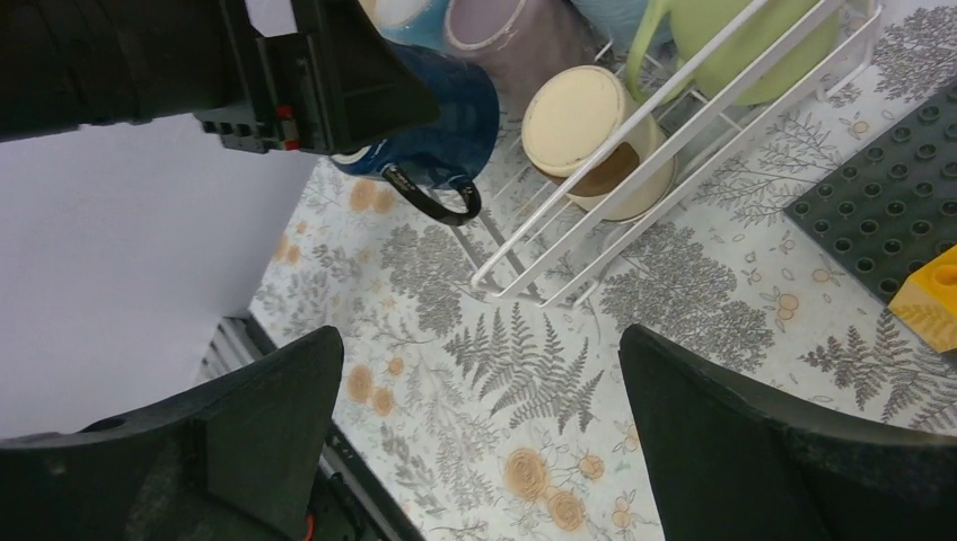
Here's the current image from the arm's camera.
If the camera were pointing due south, would the pale green mug located at (746, 50) be west or east of the mauve mug located at (526, 38)? Answer in JSON. -> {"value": "west"}
Suppose the pale green mug located at (746, 50) stays put and the mauve mug located at (526, 38) is blown toward it. Would the mauve mug located at (526, 38) drift to the right in the photo? Answer in JSON. -> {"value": "yes"}
